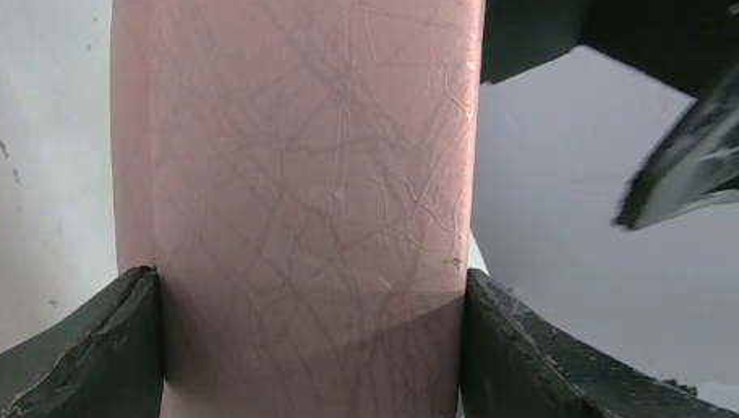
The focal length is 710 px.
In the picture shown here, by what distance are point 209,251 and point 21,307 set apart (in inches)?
4.92

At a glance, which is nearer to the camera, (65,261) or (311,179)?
(311,179)

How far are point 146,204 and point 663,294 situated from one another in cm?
67.5

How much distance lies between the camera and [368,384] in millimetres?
124

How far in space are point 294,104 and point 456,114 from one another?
0.028 meters

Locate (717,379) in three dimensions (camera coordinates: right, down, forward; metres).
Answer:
(0.347, 0.170, 0.716)

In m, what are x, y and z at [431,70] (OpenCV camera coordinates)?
(0.011, -0.023, 0.117)

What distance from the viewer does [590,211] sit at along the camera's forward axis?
0.715 metres

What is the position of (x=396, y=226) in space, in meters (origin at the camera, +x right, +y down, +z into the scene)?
(0.005, 0.003, 0.121)

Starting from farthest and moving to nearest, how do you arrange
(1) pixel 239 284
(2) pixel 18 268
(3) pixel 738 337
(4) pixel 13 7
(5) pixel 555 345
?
(3) pixel 738 337, (4) pixel 13 7, (2) pixel 18 268, (1) pixel 239 284, (5) pixel 555 345

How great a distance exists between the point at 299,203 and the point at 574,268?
0.658 metres

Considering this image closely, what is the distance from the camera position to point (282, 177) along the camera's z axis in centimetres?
11.7

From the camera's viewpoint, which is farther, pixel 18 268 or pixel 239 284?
pixel 18 268

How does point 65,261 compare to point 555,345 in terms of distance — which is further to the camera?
point 65,261

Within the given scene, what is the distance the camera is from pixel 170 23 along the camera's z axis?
118 millimetres

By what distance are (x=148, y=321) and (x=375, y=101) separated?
0.055m

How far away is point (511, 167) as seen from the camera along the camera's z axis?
72.6 centimetres

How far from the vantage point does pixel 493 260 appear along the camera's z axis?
0.756 m

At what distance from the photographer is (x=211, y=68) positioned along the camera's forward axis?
11.6 cm

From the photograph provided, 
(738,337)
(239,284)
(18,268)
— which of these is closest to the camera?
(239,284)

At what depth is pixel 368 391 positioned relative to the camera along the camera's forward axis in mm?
124

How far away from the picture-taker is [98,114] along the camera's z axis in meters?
0.273

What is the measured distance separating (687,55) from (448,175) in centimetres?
10.5
